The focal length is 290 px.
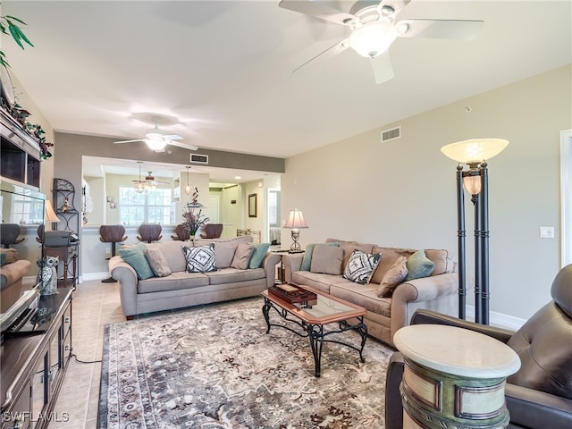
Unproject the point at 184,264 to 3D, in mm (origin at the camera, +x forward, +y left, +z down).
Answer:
(4227, 1480, 737)

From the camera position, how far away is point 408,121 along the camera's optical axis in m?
4.30

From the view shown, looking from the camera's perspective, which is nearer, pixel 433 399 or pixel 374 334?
pixel 433 399

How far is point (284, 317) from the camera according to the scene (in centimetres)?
312

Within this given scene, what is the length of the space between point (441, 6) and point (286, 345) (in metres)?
3.00

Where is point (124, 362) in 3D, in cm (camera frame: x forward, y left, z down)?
(243, 135, 124)

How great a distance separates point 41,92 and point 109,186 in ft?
23.4

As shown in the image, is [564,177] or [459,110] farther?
[459,110]

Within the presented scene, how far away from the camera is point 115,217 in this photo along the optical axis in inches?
391

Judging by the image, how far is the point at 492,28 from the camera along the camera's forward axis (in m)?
2.25

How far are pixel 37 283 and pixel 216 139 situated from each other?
13.4ft

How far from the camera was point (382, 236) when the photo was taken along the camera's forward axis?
15.5 ft

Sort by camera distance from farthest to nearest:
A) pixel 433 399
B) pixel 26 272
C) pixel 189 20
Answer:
pixel 189 20 > pixel 26 272 > pixel 433 399

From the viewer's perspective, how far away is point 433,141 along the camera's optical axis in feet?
13.1

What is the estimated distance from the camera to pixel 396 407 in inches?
54.1

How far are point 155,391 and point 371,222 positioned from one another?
3885mm

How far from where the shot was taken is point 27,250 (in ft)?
5.78

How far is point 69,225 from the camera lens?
5.05 meters

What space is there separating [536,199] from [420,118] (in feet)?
5.85

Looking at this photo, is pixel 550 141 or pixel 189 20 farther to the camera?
pixel 550 141

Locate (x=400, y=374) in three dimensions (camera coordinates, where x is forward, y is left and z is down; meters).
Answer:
(1.34, -0.53, 0.74)

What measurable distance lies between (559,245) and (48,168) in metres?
6.75

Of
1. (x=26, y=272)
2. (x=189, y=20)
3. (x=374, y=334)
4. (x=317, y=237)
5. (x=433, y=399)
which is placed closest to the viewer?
(x=433, y=399)
